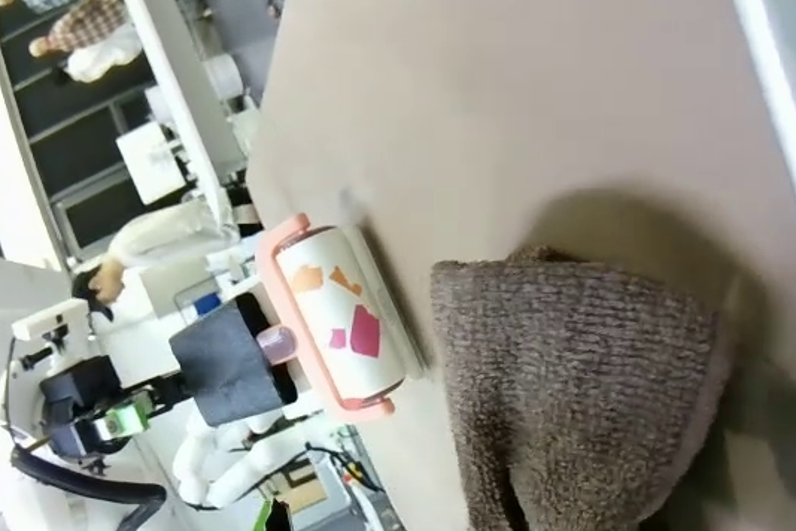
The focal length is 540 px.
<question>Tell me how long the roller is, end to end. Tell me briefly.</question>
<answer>Roughly 13.4 centimeters.</answer>
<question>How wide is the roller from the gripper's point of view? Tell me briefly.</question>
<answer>Somewhere near 6.5 centimeters.</answer>
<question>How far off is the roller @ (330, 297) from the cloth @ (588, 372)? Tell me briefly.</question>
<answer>I'd say 21.7 centimeters.</answer>
